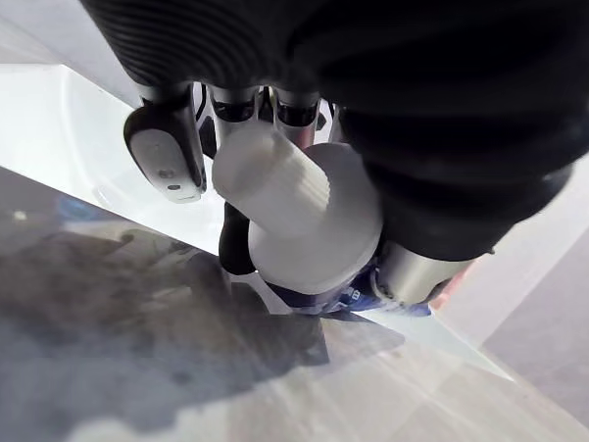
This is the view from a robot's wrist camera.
From the camera's point of view, which is nearer: the surface at <349, 132> or the surface at <103, 391>? Answer in a sentence.
In the comparison between the surface at <349, 132> and the surface at <103, 391>, the closer to the camera is the surface at <349, 132>.
From the camera's point of view, which is nearer: the surface at <65, 372> or the surface at <222, 66>? Answer in a sentence.
In the comparison between the surface at <65, 372> and the surface at <222, 66>, the closer to the camera is the surface at <222, 66>.
Find the distance between the surface at <279, 403> and the camera. Answer in a sentence.
The surface at <279, 403> sits 10.1 cm from the camera.
Estimate depth: the surface at <359, 428>. Answer in a sentence.
From the lens, the surface at <359, 428> is about 10.8 cm away.
I'd like the distance from the camera to the surface at <370, 289>. Answer in a sentence.
Along the camera's viewing axis, the surface at <370, 289> is 11.4 cm out.
